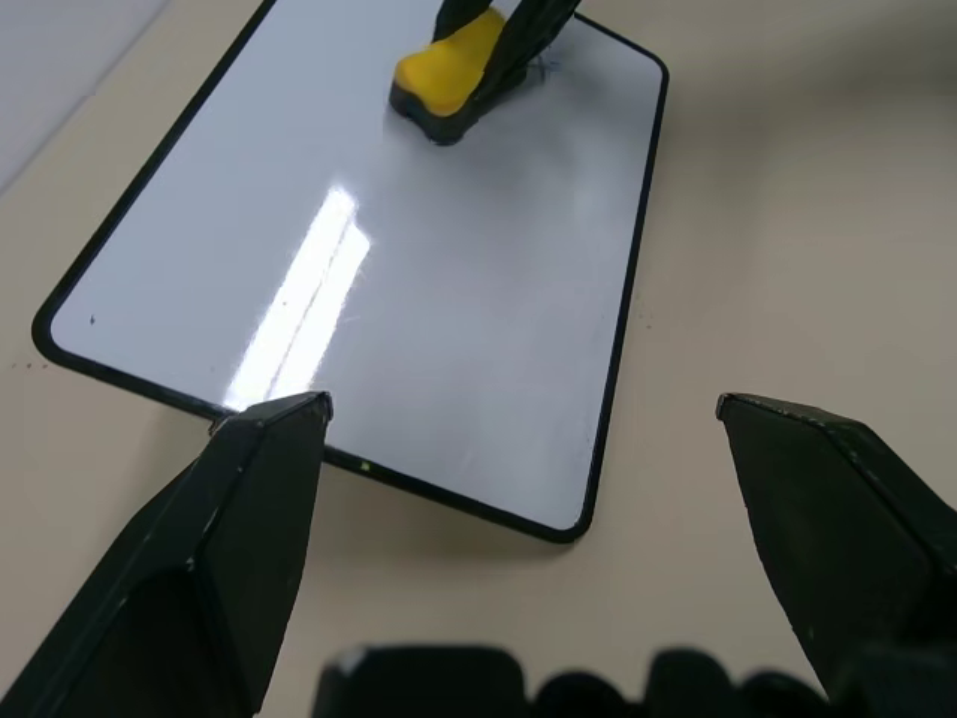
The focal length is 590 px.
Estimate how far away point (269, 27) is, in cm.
19.8
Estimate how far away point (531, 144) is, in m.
0.225
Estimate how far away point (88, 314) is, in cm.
14.2
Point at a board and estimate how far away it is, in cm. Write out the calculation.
Pixel: (449, 271)
Edges: (169, 132), (630, 294)
Size in pixels = √((630 - 169)² + (294 - 132)²) = 489 px
Actual size ≈ 15.8 cm
Distance = focal length · actual size / size in pixels = 590 · 15.8 / 489 = 19.1 cm
